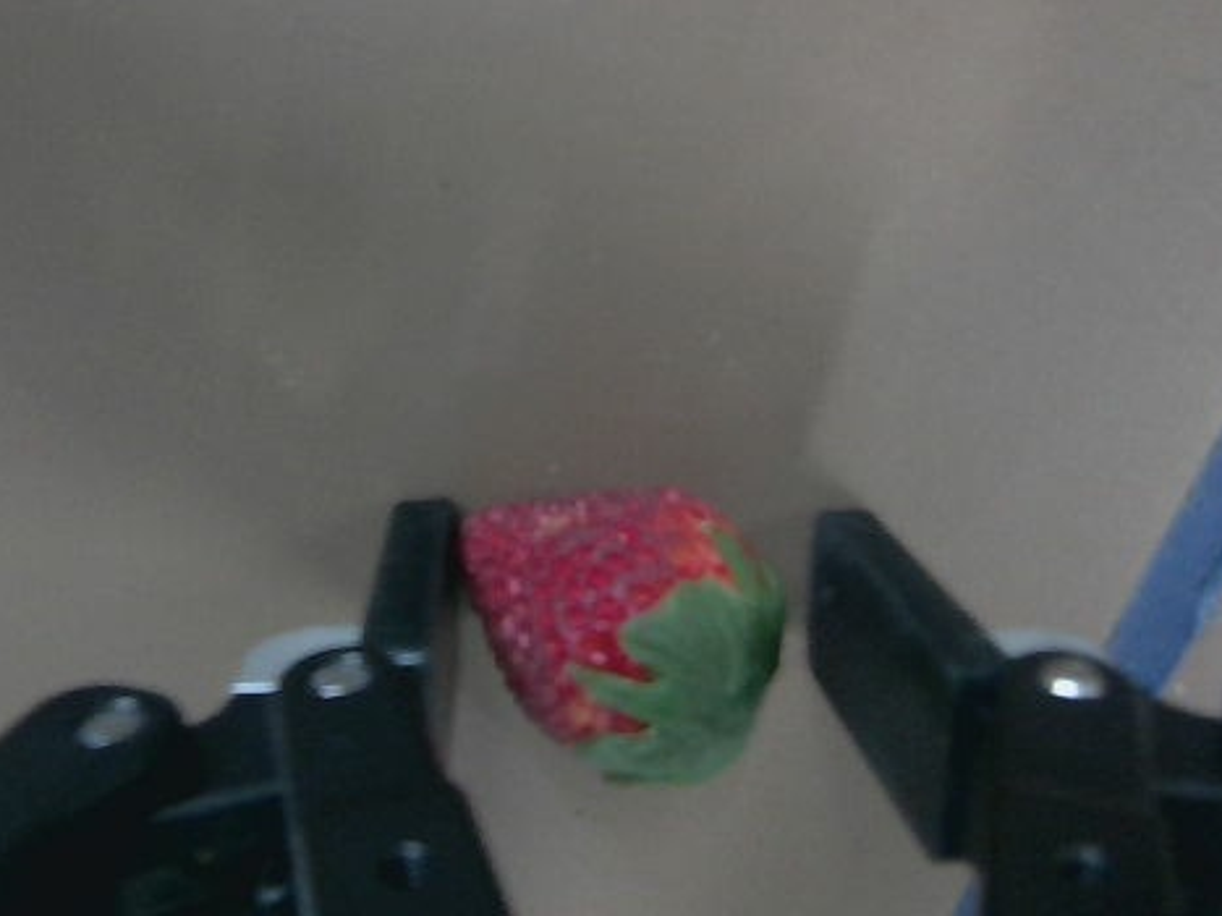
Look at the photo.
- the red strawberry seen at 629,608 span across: 3.1 cm
